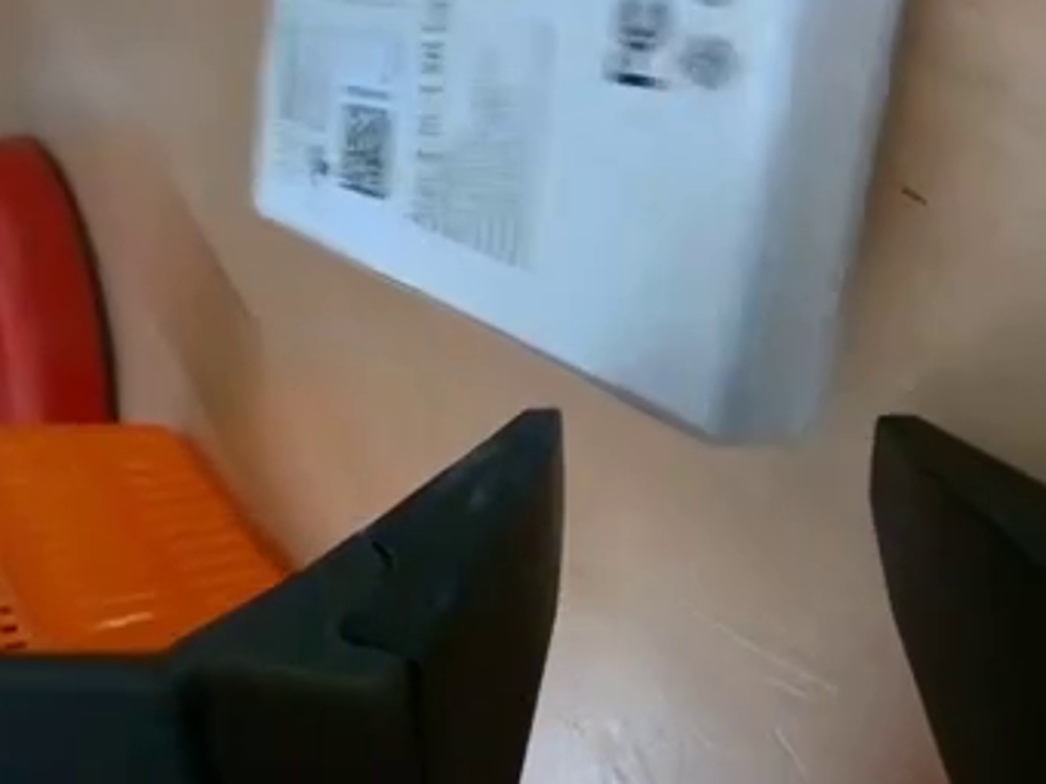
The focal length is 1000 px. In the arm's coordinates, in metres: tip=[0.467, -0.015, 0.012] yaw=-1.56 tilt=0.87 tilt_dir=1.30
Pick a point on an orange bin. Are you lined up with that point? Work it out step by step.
Orange bin: pixel (103, 554)
Spot straight below the gripper: (805, 438)
Offset right in the picture ≈ -0.159 m
Offset up in the picture ≈ -0.053 m
Picture right, in the arm's axes = (cos(yaw), sin(yaw)) = (cos(-1.56), sin(-1.56)) = (0.011, -1.000)
Picture up, in the arm's axes = (-sin(yaw), cos(yaw)) = (1.000, 0.011)
Move = offset right × picture right + offset up × picture up = -0.159 × (0.011, -1.000) + (-0.053) × (1.000, 0.011) = (-0.055, 0.158) m
Target = tip + move = (0.467, -0.015) + (-0.055, 0.158) = (0.412, 0.143) m
Distance to move = √((-0.055)² + 0.158²) = 0.167 m
Lined up (within 0.02 m)? 0.167 ≥ 0.02, so no
